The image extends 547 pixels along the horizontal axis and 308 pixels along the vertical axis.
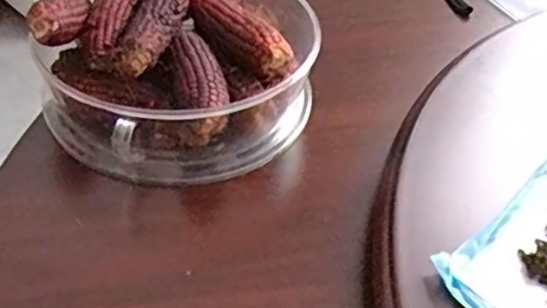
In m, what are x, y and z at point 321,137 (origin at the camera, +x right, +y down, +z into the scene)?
(0.040, -0.015, 0.577)

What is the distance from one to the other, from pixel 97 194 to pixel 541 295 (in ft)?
1.045

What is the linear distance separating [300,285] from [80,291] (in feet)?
0.501

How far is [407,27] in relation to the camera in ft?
2.315

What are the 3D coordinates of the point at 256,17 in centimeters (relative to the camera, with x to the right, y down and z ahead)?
(-1.5, -11.3, 54.2)

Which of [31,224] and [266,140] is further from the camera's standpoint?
[266,140]

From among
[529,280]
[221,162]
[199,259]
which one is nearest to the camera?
[529,280]

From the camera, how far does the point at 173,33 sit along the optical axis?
1.844ft

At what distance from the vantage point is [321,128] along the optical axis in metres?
0.583

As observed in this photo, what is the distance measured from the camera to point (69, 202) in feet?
1.642

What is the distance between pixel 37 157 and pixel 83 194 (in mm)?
61

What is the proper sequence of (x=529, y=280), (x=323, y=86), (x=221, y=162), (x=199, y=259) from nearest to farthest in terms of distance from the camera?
(x=529, y=280)
(x=199, y=259)
(x=221, y=162)
(x=323, y=86)

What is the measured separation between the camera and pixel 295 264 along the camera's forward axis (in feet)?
1.580

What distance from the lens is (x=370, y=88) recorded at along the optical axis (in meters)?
0.628

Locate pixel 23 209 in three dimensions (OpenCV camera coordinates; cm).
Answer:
(-19.3, 4.3, 49.1)

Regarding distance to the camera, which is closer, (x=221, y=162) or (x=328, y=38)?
(x=221, y=162)

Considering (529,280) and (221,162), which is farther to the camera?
(221,162)

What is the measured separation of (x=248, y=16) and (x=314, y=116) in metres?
0.111

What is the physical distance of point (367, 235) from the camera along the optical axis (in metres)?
0.496

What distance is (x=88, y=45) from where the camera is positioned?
0.538m

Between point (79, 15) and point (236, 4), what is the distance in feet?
0.446

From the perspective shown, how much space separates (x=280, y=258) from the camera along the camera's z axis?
19.06 inches

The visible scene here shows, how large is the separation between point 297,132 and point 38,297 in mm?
255
